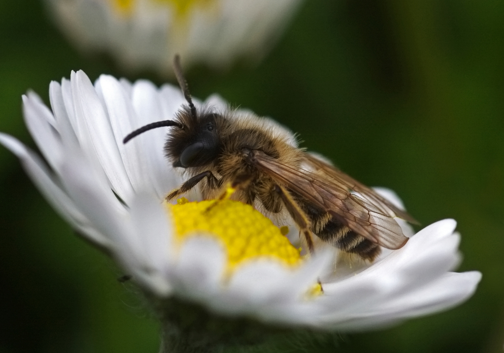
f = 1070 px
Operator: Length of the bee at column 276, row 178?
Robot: 1.2 centimeters or so.
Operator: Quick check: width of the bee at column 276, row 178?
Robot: Around 0.3 centimeters across.
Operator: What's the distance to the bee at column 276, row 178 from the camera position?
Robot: I'd say 4.3 centimeters.
